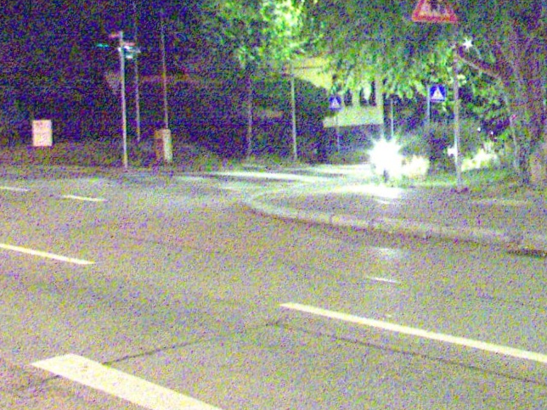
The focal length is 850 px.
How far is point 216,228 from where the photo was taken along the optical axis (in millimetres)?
11551

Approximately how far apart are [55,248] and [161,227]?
2.01 metres

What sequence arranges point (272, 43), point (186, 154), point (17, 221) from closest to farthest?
point (17, 221), point (272, 43), point (186, 154)

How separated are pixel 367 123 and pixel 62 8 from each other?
18.8 m

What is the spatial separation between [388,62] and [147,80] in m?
35.5

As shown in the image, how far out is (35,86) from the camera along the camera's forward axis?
32863 millimetres

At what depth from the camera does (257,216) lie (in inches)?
502

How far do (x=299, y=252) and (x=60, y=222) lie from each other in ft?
16.6

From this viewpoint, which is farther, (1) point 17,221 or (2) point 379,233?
(1) point 17,221

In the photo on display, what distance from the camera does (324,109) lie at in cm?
4012

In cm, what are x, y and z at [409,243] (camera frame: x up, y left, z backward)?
(-42, -151, -944)

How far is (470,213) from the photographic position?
10393mm

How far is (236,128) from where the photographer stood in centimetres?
3965

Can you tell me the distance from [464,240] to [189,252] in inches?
115

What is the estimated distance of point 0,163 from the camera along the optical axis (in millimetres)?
31822

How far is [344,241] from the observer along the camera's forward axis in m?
9.72

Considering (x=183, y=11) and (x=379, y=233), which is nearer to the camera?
(x=379, y=233)

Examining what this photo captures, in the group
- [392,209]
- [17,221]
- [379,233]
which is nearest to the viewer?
[379,233]

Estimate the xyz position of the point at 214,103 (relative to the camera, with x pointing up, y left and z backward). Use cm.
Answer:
(456, 258, -4064)

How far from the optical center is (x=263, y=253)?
30.1 feet

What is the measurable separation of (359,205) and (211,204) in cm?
432

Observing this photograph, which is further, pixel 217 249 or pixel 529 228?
pixel 217 249

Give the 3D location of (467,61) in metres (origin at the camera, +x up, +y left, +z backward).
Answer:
(2.26, -3.14, -13.47)
